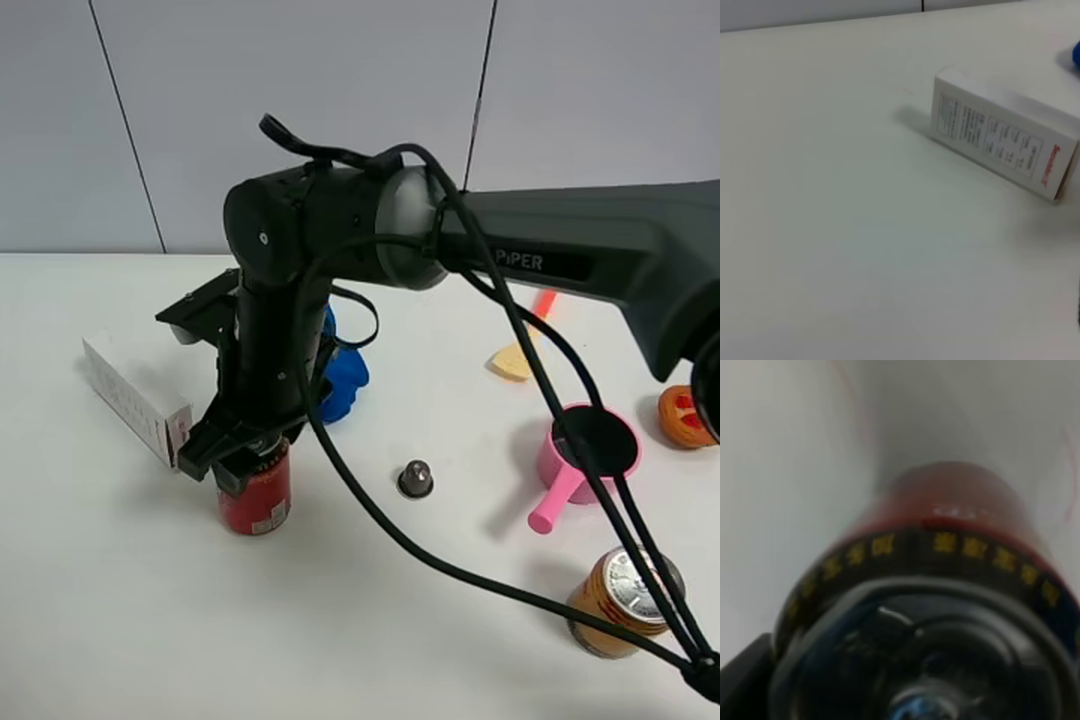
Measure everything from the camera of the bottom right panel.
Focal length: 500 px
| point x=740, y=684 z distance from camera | 0.093 metres |
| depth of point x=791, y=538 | 0.208 metres |
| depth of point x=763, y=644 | 0.109 metres |
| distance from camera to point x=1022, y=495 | 0.187 metres |
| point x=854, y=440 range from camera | 0.193 metres |
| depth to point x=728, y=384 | 0.197 metres |
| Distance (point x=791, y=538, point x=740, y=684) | 0.119 metres |
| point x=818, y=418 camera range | 0.194 metres |
